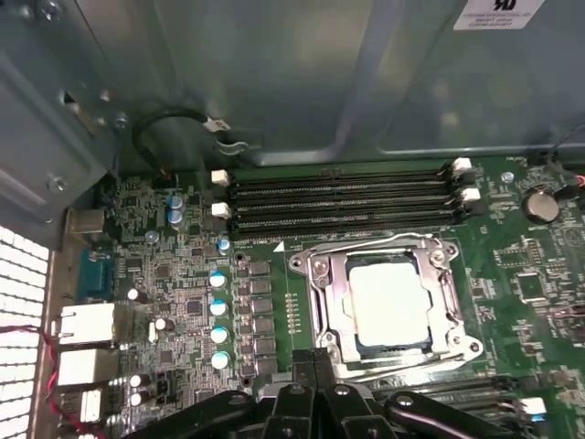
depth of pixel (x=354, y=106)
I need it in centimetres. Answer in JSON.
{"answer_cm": 18.5}
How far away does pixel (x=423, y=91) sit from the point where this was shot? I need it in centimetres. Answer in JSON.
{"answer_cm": 17.7}
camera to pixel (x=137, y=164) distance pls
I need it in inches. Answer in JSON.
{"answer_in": 8.2}
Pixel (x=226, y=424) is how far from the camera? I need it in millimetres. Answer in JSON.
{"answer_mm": 102}
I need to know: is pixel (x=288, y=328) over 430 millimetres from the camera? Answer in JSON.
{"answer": false}
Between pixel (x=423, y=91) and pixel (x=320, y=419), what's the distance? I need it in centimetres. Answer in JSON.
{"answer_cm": 15.2}
